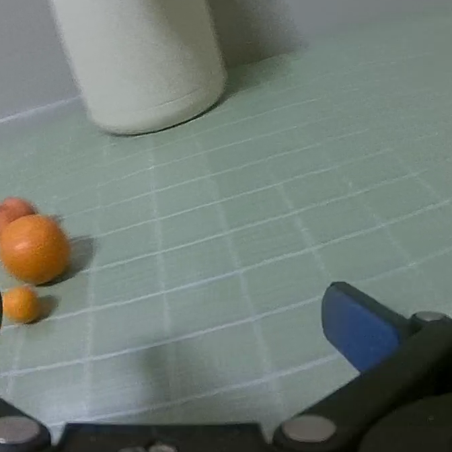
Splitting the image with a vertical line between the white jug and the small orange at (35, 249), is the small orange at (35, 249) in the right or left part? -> left
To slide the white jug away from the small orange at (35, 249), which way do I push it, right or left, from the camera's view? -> right
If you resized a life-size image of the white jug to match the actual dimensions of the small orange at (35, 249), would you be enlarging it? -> no
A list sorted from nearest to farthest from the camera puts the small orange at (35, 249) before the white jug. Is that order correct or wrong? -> correct
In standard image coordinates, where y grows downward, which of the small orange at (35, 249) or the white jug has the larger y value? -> the small orange
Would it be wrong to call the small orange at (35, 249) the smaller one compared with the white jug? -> no
